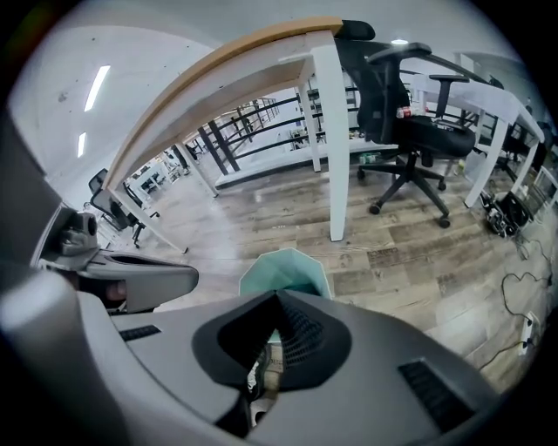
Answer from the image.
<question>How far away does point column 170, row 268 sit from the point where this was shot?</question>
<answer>Around 9.4 centimeters.</answer>
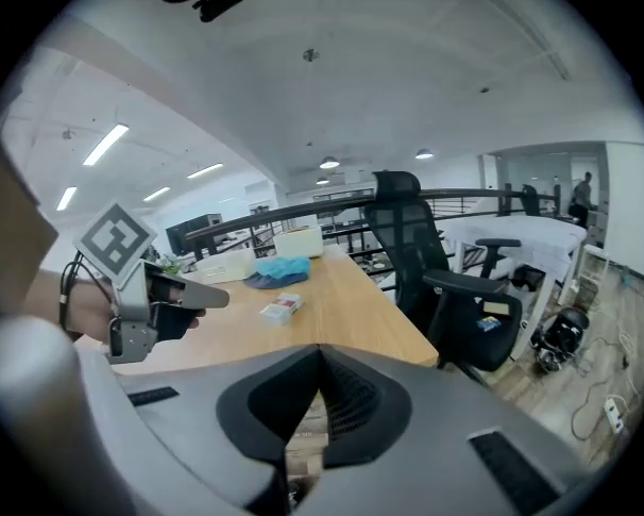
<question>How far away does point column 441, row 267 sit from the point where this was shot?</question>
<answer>Around 79.4 centimeters.</answer>
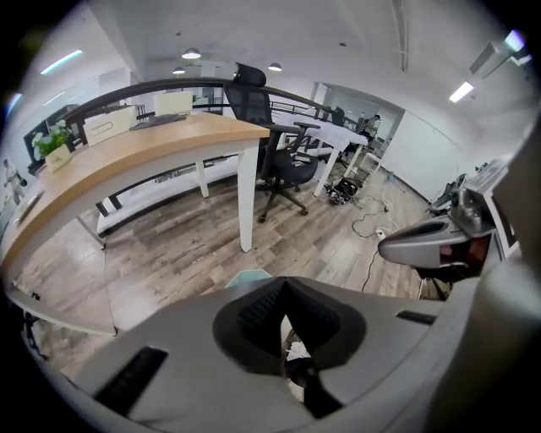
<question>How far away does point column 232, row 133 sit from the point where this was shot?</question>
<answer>Around 27.8 centimeters.</answer>
